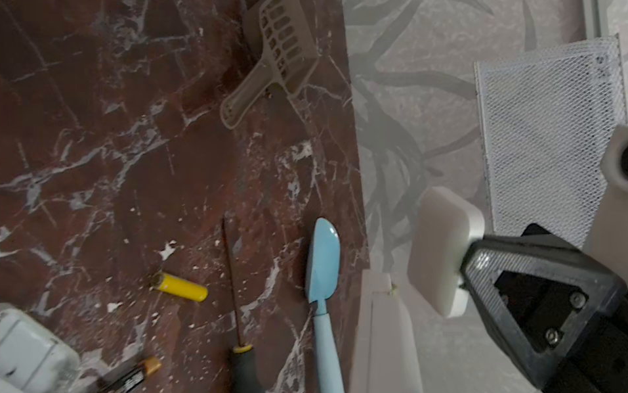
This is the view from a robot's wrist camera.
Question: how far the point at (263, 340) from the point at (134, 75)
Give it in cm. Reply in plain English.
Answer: Close to 23.3 cm.

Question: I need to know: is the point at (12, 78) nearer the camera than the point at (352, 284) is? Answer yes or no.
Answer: yes

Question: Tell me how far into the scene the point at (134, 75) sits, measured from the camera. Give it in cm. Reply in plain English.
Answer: It's about 31.4 cm away.

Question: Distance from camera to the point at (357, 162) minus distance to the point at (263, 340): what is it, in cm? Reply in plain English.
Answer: Looks like 26.1 cm.

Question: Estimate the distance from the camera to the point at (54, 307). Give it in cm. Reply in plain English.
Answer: The depth is 25.7 cm.

